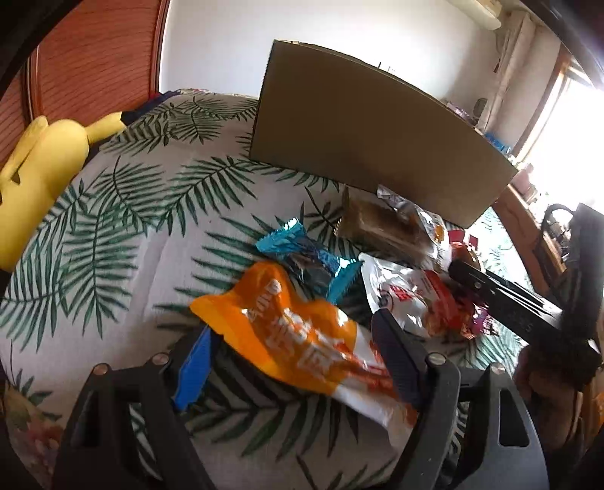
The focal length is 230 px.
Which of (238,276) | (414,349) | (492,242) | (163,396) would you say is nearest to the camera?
(163,396)

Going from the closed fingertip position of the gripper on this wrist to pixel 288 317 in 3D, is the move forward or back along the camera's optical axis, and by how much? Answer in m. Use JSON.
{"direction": "back", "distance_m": 0.021}

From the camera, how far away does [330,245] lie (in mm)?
177

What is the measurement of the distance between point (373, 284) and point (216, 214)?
12.2cm

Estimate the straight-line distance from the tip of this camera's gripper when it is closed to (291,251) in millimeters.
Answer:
41

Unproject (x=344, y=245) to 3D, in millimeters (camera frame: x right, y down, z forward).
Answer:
(35, -3, 180)

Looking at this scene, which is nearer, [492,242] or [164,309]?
[164,309]

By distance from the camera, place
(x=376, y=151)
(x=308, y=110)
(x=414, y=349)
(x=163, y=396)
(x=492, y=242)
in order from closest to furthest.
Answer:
(x=163, y=396) → (x=414, y=349) → (x=308, y=110) → (x=376, y=151) → (x=492, y=242)

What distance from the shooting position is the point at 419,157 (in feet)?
0.641

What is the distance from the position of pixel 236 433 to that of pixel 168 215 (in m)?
0.149

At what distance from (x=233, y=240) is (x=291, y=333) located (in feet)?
0.259

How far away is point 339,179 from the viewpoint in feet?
0.755

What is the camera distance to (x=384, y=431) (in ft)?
0.326

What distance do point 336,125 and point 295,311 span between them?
0.159 metres

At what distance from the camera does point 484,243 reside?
27.6 cm

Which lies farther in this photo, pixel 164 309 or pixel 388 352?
pixel 164 309

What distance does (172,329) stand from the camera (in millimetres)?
107

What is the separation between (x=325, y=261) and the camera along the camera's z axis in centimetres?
14.6

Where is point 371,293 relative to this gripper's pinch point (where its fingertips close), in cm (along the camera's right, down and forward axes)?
(4.5, -0.8, 0.9)

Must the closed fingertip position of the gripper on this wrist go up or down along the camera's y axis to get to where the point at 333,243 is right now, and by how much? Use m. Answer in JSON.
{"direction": "up", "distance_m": 0.040}

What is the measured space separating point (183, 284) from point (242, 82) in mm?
2072

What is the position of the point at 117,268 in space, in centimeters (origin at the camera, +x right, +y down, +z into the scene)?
(-11.6, 1.2, 11.4)

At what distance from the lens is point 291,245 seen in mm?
154

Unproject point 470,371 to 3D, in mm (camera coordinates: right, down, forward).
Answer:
(64, 46, 61)

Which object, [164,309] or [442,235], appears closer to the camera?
[164,309]

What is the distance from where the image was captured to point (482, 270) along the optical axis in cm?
17.2

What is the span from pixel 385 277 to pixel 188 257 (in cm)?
13.2
